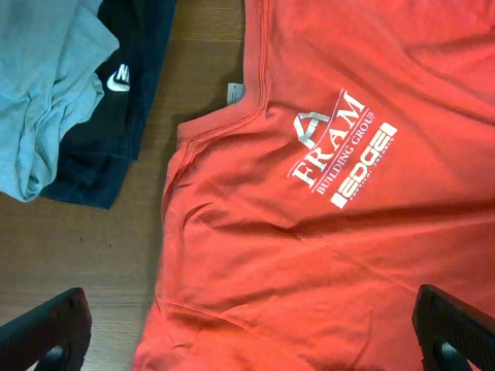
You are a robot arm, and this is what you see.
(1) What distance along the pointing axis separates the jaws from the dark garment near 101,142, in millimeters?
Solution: 212 mm
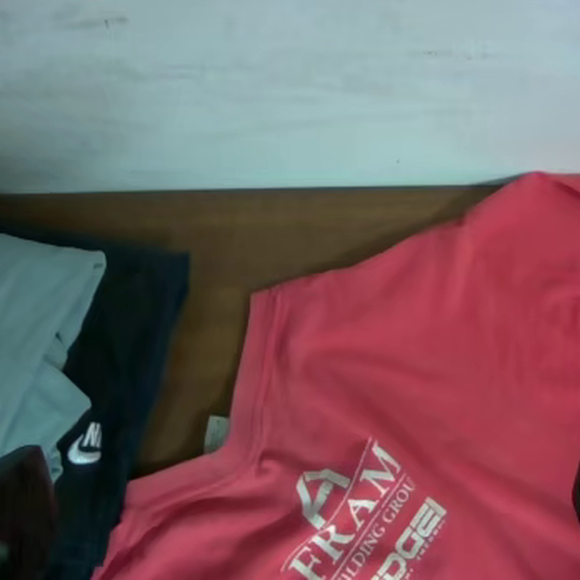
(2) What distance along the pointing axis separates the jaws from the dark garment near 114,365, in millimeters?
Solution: 212 mm
